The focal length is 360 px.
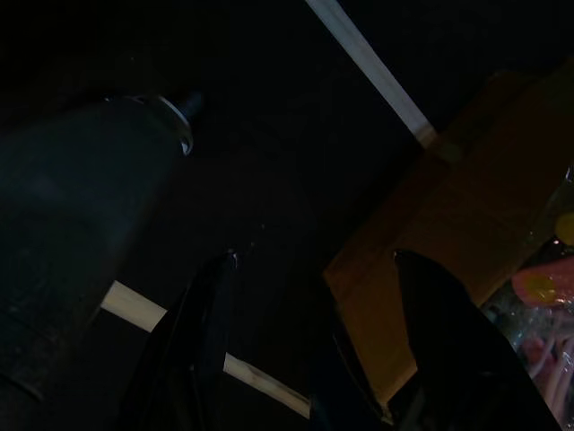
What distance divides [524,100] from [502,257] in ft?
0.812

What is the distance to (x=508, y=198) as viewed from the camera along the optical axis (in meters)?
0.438

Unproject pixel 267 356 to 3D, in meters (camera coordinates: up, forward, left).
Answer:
(-0.321, 0.800, 0.043)

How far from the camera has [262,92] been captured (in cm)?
59.2

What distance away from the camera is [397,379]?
40.7 cm

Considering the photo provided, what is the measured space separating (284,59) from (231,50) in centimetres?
8.4

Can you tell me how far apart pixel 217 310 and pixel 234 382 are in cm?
79.9

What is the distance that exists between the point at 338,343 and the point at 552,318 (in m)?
0.268

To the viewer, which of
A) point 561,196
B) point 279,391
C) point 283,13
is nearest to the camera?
point 561,196

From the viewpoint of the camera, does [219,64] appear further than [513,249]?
Yes

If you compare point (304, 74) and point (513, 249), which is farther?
point (304, 74)

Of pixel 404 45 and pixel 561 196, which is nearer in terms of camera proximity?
pixel 561 196

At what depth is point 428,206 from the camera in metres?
0.567

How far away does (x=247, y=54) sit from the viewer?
1.863 ft

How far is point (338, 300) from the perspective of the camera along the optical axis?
1.945 feet

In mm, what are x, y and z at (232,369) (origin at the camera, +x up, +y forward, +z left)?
(-343, 782, 118)

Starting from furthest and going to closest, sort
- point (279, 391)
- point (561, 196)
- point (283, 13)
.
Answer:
point (279, 391) > point (283, 13) > point (561, 196)

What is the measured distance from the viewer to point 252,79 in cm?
58.3

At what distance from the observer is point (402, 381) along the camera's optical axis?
0.404 metres

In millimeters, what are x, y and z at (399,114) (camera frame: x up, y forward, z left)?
(165, 623, -193)

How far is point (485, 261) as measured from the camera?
1.400 ft

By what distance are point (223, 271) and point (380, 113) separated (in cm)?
57.8

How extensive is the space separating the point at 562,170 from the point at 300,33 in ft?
1.307
